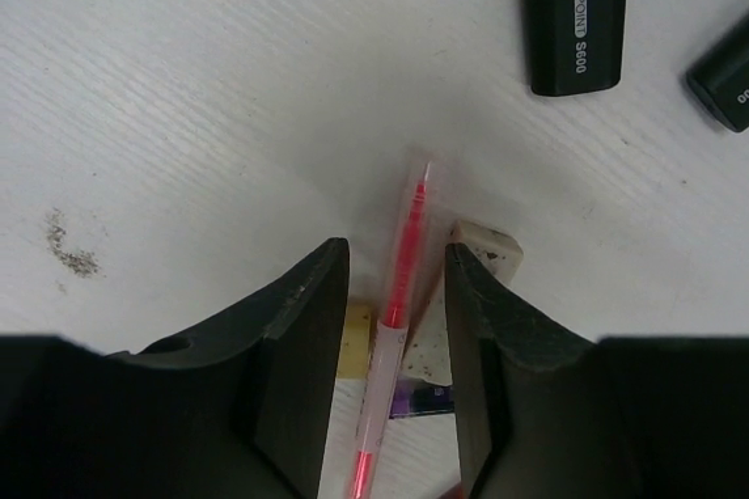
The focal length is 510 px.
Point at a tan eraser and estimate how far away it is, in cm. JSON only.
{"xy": [426, 362], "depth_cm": 16.6}
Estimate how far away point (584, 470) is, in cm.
4.2
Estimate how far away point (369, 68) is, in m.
0.138
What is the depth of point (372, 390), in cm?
16.6
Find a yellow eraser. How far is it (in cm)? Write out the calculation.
Location: (354, 362)
Edges: (351, 378), (360, 302)
Size in the image = sqrt((360 - 351)**2 + (378 - 302)**2) = 77 px
Actual size ~ 2.4 cm
Distance from the camera = focal length * actual size / size in the image = 510 * 2.4 / 77 = 15.9 cm
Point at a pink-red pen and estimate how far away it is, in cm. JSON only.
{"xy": [394, 321], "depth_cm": 15.7}
